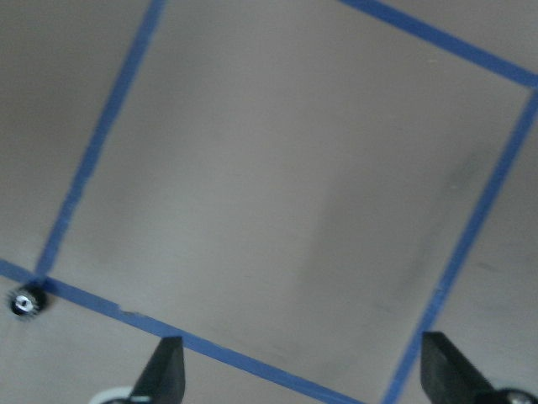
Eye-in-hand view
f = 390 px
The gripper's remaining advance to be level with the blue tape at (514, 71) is 3.9in.
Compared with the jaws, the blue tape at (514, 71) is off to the right.
